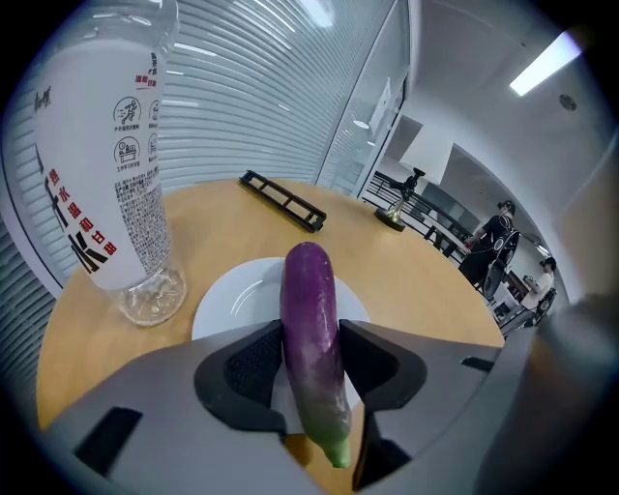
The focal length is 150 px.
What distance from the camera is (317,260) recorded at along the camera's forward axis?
110 mm

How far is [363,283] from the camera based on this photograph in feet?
0.65

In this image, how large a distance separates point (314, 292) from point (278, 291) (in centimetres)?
5.5

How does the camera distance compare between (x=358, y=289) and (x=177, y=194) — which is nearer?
(x=358, y=289)

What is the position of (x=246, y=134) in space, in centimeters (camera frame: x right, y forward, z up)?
(-17.9, 33.6, 32.5)

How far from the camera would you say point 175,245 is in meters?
0.14

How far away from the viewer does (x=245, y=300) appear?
0.12 meters

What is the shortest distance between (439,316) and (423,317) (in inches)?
2.20

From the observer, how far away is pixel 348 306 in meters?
0.14

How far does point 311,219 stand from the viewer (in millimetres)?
291

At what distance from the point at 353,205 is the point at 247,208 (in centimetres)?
39.7

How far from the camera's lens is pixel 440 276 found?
0.32 metres

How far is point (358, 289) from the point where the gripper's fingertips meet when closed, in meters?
0.10

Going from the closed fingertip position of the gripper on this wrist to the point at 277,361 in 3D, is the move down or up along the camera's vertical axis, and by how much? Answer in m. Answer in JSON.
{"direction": "down", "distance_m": 0.020}

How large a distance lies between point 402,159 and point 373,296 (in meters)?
0.47

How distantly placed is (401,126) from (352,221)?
11.754ft

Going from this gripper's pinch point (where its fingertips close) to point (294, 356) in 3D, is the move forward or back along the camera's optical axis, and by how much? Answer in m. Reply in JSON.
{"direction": "back", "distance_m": 0.032}

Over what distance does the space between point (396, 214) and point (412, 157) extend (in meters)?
0.21

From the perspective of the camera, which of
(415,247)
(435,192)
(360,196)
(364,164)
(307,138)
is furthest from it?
(435,192)

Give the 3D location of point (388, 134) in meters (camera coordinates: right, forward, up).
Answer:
(1.353, 1.950, 1.950)

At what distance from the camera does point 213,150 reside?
289 millimetres

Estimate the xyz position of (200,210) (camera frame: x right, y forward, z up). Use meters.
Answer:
(-0.180, 0.207, 0.064)

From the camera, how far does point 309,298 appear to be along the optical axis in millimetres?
95

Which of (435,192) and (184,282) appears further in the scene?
(435,192)

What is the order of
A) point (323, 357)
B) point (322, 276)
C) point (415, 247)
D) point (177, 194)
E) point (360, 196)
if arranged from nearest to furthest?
1. point (323, 357)
2. point (322, 276)
3. point (177, 194)
4. point (415, 247)
5. point (360, 196)

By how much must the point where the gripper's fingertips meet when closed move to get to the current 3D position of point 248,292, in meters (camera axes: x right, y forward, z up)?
(-0.064, 0.016, 0.013)

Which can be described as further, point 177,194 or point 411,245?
point 411,245
